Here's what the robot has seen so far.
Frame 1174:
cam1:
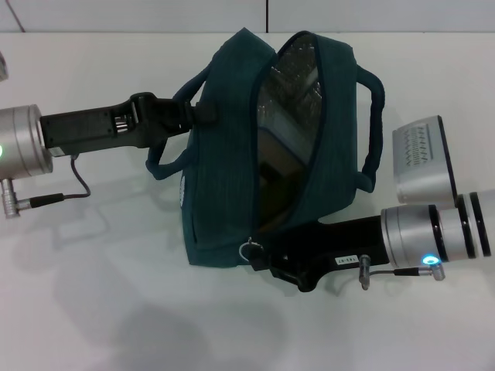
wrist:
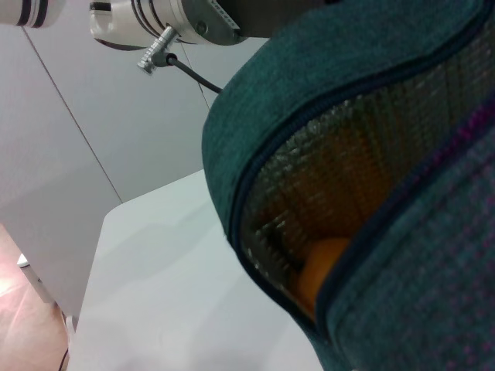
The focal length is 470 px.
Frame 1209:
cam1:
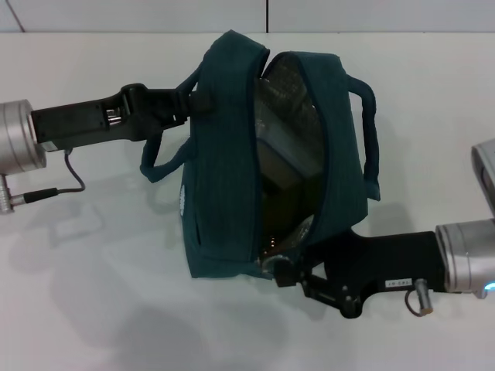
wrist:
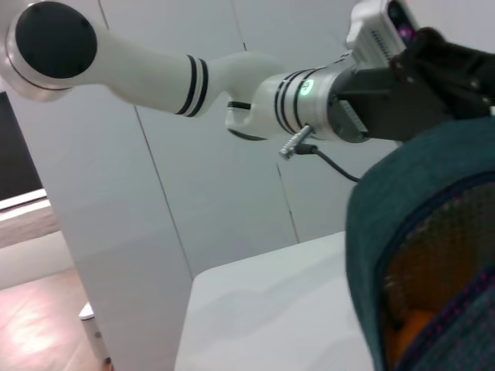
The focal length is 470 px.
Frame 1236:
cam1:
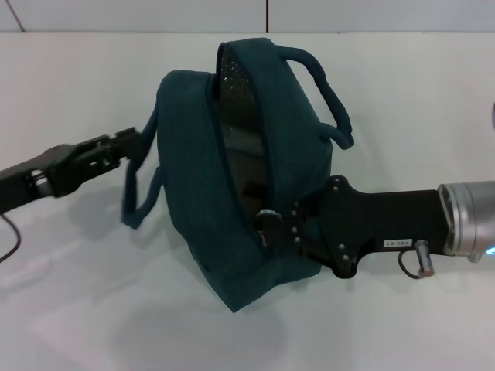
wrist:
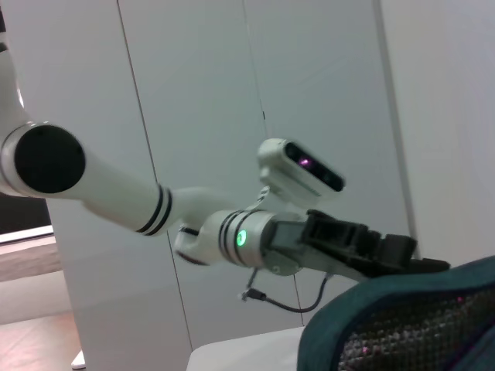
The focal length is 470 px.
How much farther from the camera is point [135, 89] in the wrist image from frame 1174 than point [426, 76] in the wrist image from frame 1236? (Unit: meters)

0.19 m

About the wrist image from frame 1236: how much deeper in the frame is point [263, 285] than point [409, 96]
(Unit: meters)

0.20 m

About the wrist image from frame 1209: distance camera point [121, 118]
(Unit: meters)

1.36 m

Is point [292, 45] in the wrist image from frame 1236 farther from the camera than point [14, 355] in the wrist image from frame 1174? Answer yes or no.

no

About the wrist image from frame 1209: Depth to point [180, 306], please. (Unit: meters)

1.53 m

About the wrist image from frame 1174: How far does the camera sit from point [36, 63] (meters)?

1.22 m

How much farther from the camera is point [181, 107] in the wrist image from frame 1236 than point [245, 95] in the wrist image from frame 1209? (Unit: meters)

0.80 m

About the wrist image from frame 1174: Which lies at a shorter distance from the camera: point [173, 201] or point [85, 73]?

point [173, 201]

